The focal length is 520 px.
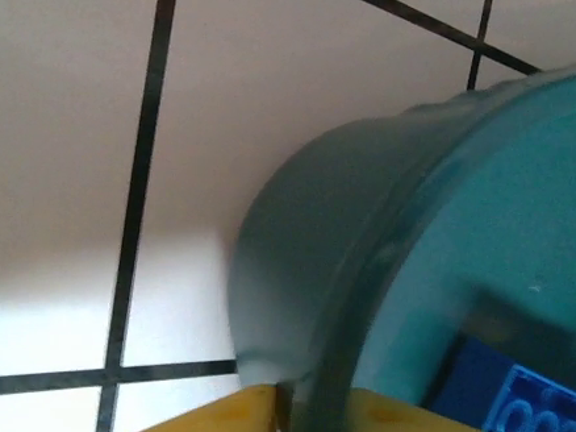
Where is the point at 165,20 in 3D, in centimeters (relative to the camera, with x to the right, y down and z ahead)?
(-2.5, -4.0, 10.9)

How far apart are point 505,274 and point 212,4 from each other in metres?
0.118

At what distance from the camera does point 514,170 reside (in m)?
0.150

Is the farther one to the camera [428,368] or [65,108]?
[428,368]

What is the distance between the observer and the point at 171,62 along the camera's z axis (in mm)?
111

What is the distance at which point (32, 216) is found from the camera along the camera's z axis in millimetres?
101

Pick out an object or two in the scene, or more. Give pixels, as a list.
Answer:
- teal tray (303, 231)

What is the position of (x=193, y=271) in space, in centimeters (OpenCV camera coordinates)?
(-2.2, 1.3, 12.2)

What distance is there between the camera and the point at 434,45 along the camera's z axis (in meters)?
0.151

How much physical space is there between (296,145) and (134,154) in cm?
4.1

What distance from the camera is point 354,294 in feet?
0.223

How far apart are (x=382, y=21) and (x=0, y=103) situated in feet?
0.310

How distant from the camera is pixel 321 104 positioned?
13.4cm

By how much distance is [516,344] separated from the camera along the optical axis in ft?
0.567

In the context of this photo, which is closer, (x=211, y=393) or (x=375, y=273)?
(x=375, y=273)

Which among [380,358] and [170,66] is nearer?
[170,66]

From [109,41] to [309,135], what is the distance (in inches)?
2.06

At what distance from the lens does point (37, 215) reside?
0.102 m
